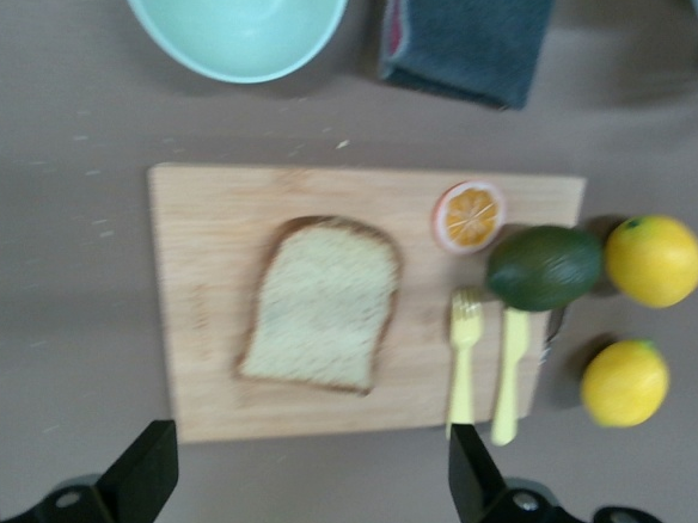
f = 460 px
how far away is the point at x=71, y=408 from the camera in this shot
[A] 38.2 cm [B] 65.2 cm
[A]
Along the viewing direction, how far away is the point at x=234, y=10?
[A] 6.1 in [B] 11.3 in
[B]
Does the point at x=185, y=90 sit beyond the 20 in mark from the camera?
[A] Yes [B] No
[B]
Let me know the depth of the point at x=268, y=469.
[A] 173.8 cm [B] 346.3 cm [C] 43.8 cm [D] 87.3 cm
[C]
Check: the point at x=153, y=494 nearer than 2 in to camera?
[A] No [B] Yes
[A]
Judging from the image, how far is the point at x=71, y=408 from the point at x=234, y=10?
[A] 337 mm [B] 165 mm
[A]
